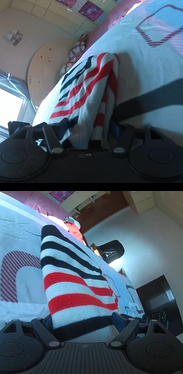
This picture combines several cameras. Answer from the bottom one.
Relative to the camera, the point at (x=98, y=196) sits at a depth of 2.23 meters.
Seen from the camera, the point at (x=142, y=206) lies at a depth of 2.25 meters.
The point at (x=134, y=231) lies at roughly 2.52 meters from the camera.
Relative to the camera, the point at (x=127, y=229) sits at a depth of 2.64 meters.
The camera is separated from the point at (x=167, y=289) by 1.62 meters.
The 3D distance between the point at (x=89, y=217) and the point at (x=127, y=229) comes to 1.24 meters.
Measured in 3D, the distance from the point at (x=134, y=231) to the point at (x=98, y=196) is 1.42 meters.
